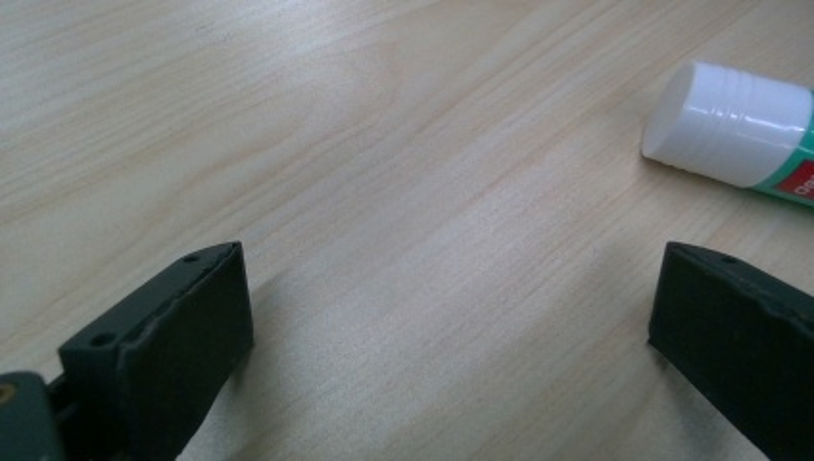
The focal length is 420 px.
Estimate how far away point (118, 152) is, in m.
0.123
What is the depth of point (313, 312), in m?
0.102
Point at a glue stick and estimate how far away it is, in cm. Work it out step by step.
Pixel: (730, 123)
Opposite edges: (725, 181), (753, 75)
Span in the image = √((753 − 725)² + (181 − 75)²) = 110 px
Real span ≈ 2.6 cm
Depth = focal length × real span / span in the image = 420 × 2.6 / 110 = 9.9 cm
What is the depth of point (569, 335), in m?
0.099
